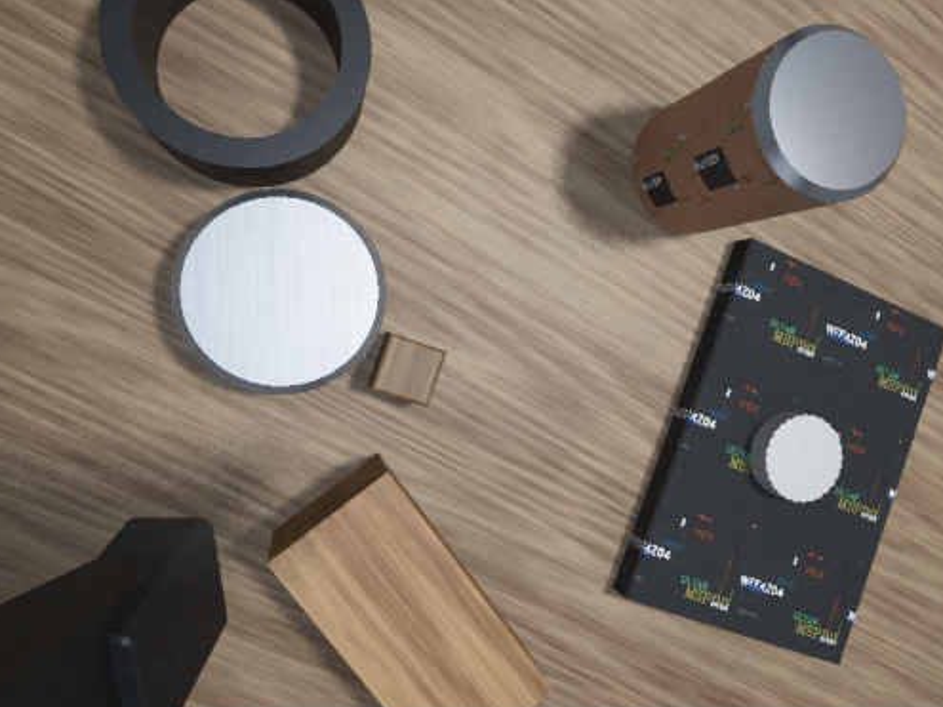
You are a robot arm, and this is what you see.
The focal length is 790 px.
Operator: left or right of the gripper, the can located at (279, 292)?
Robot: In the photo, the can located at (279, 292) is found to the left of the gripper.
Operator: The can located at (774, 134): how do the jaws need to move on all three axes to get there?
Robot: Your fingertips get to the can located at (774, 134) if you move the hand 7.8 cm to the right, 3.4 cm up and 20.2 cm forward.
Operator: What is the current distance between the fingertips and the book located at (711, 486)?
Robot: From the fingertips, the distance to the book located at (711, 486) comes to 30.5 cm.
Operator: how much further forward from the gripper tips to the cap located at (797, 456)
Robot: The gripper's remaining advance to be level with the cap located at (797, 456) is 25.8 cm.
Operator: how far to the block located at (402, 605) from gripper tips in each direction
Robot: From the current fingertip position, the block located at (402, 605) is reached by moving 6.2 cm to the left, 15.1 cm down and 17.8 cm forward.
Operator: Give the along-axis distance from the fingertip plane to the spot at pixel (663, 309).
Robot: Looking down the gripper's axis, the fingertips are behind the spot at pixel (663, 309) by 29.7 cm.
Operator: Looking at this frame, how far are the fingertips from the block located at (406, 368)?
Robot: Right now, the block located at (406, 368) is 24.9 cm from the gripper tips.
Operator: how far in front of the tool tip is the can located at (279, 292), along the approach
Robot: Along where the gripper points, the separation between its tips and the can located at (279, 292) is 22.1 cm.
